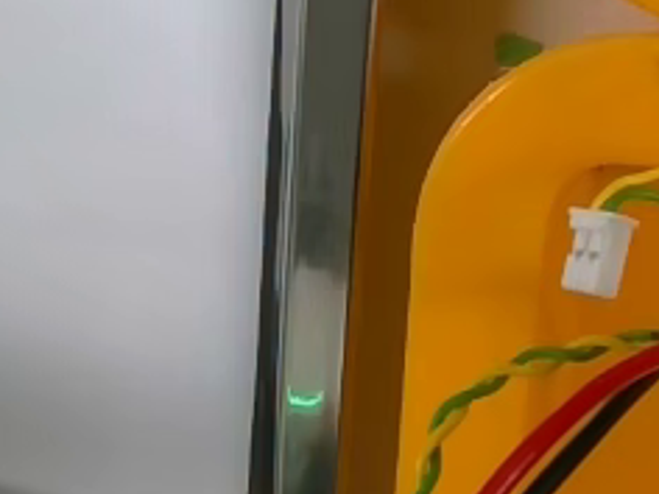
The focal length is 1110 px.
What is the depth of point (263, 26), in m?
0.20
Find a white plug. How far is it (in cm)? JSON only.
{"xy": [598, 258], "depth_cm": 13.5}
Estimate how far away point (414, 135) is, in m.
0.20
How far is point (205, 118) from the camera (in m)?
0.21
